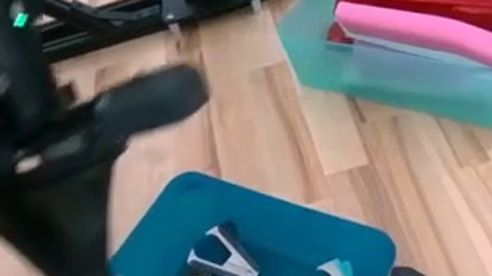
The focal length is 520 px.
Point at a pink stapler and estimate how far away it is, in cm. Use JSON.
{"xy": [414, 32], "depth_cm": 45.1}
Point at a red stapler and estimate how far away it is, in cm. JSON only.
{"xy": [475, 5], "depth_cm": 48.5}
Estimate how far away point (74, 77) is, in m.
0.65
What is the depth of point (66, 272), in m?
0.26
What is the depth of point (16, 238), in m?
0.24
